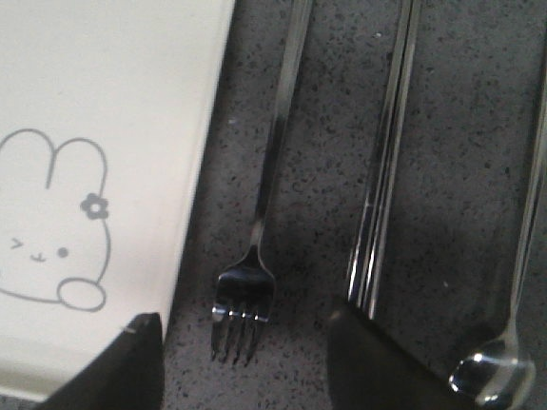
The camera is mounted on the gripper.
Prompt: If columns are counted from the image's right edge, is the fork located at (245, 292)'s column number minus the thin shiny utensil located at (363, 265)'s positive or negative?
1) positive 2) negative
Response: 1

Prompt: Is the x-value of the thin shiny utensil located at (363, 265) larger than that of the spoon located at (497, 373) in the image?
1) no 2) yes
Response: 1

Prompt: With x increasing rightward in the image, would sorting the list [the spoon located at (497, 373), the fork located at (245, 292)] by ascending x leave it unchanged?
1) no 2) yes
Response: 1

